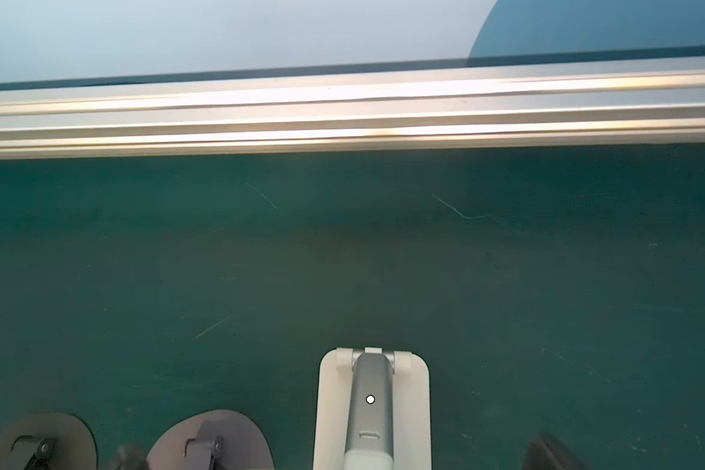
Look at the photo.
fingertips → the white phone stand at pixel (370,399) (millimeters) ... 110
